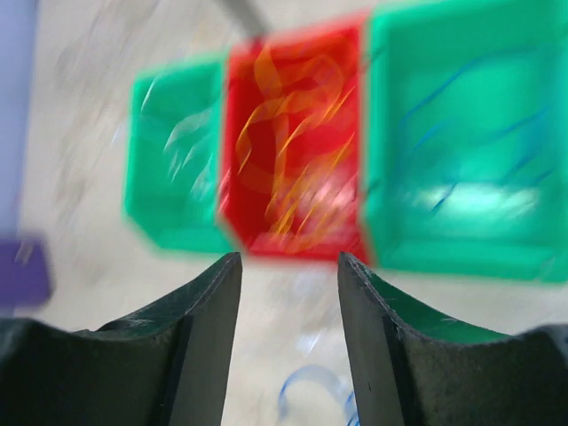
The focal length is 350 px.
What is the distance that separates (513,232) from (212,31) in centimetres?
37.9

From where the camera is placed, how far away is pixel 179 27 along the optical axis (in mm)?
436

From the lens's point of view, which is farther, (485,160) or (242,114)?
(242,114)

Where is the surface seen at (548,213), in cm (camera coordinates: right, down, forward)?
(17.1, -0.3, 22.9)

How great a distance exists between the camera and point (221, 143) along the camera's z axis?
0.289 m

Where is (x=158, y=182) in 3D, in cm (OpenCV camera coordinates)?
(-14.0, -3.8, 36.7)

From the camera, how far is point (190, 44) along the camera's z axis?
425mm

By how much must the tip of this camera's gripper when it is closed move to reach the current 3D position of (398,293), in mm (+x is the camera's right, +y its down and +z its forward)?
(31, 3, -53)

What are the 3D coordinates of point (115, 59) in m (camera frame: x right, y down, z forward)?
(-0.251, -0.228, 0.495)

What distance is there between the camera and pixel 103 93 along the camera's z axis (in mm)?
502

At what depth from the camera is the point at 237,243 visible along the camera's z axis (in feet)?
1.011

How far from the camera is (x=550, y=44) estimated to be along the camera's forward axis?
22.8 centimetres

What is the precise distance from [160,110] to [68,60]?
32.3 cm

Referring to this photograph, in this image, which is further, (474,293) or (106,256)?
(106,256)

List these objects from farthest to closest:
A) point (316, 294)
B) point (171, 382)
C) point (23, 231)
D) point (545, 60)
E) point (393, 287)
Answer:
1. point (23, 231)
2. point (316, 294)
3. point (545, 60)
4. point (393, 287)
5. point (171, 382)

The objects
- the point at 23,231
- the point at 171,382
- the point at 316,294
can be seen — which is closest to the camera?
the point at 171,382

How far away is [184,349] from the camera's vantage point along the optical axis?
72 millimetres

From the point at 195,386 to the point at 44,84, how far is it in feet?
2.273

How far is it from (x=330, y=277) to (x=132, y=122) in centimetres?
24.5

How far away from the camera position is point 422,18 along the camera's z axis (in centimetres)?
22.6

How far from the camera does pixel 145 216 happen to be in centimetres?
35.3

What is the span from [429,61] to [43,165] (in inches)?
23.39

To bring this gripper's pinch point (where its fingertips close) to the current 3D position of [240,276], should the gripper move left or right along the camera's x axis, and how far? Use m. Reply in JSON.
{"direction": "left", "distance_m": 0.020}

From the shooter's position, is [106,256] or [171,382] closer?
[171,382]

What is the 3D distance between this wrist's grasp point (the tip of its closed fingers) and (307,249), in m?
0.136

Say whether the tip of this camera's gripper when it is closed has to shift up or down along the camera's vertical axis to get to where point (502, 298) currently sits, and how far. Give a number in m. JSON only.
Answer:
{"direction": "down", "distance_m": 0.041}

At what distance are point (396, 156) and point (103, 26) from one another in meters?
0.498
